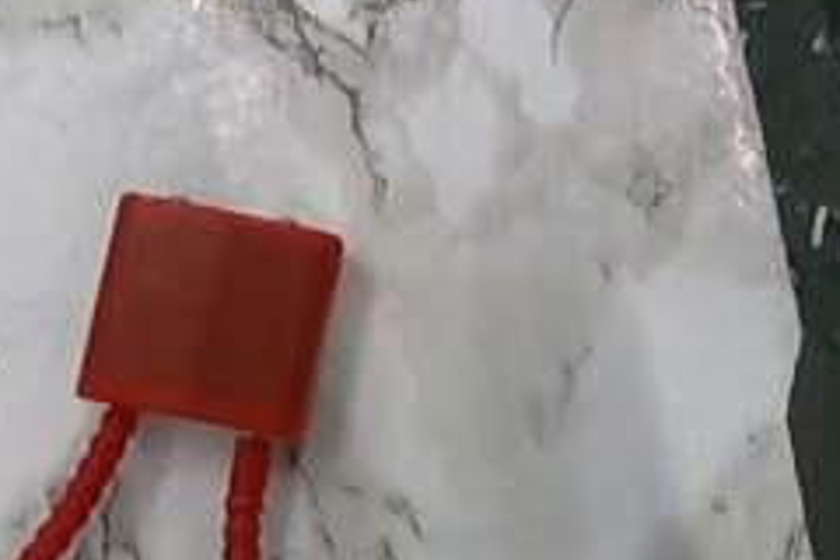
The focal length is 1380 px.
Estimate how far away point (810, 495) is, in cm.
14.7
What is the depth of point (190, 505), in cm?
20.8
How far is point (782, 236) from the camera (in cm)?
21.2
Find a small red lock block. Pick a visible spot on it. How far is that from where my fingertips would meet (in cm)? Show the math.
Where the fingertips would meet: at (381, 368), depth ≈ 14.9 cm
Small red lock block: at (215, 299), depth ≈ 19.6 cm
Ahead = object depth − fingertip depth = 19.6 − 14.9 = 4.7 cm
Right of the fingertips ≈ -2.6 cm
Down from the fingertips ≈ -0.4 cm
Total distance = √(ahead² + right² + down²) = √(4.7² + (-2.6)² + (-0.4)²) = 5.4 cm
